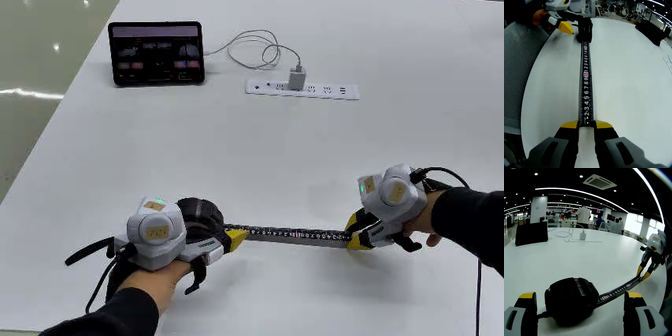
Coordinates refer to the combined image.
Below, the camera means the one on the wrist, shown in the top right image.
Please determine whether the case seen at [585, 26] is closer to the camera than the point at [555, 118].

nope

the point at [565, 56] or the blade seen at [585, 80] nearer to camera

the blade seen at [585, 80]

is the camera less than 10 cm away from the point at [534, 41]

nope

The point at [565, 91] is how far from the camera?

roughly 15.1 cm

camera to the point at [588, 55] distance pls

roughly 18.6 cm

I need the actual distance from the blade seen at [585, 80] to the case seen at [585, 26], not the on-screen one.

roughly 17.2 cm

